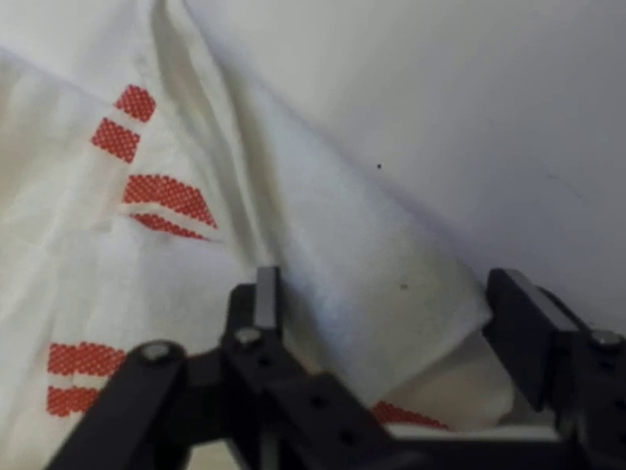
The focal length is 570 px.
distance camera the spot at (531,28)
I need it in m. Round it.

0.19 m

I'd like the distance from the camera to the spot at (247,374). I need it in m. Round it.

0.11 m

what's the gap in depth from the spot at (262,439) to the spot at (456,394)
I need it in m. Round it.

0.08 m

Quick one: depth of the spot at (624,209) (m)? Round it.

0.19 m

